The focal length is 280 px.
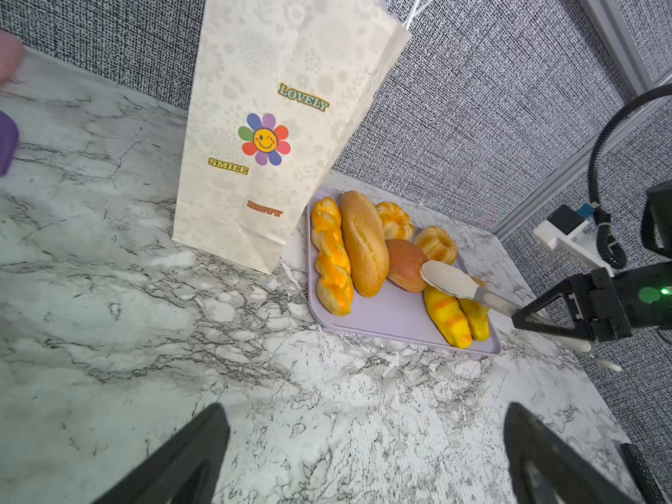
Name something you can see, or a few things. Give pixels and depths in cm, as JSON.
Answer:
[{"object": "paper bag", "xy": [270, 130], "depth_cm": 23.9}, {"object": "lilac tray", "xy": [387, 318], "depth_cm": 40.7}]

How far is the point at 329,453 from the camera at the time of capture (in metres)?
0.264

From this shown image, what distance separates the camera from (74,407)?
8.36 inches

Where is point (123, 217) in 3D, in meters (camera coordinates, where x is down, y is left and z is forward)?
(-0.033, 0.218, 0.316)

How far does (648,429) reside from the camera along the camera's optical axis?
55.7 cm

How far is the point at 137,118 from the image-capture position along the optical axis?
1.364 ft

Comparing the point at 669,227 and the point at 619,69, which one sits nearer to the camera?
the point at 669,227

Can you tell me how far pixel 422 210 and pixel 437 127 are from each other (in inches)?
7.24

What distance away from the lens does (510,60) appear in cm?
54.7

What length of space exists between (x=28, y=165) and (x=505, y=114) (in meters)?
0.800

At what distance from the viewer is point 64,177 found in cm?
31.5

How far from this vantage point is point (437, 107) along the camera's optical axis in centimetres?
59.8

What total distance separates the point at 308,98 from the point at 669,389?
0.903 meters

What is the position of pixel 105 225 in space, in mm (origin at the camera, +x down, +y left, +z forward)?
(-24, 225, 302)

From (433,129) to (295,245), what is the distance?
1.439 feet

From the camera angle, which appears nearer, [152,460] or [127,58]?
[152,460]

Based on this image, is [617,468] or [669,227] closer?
[669,227]

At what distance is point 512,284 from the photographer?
70.9 cm
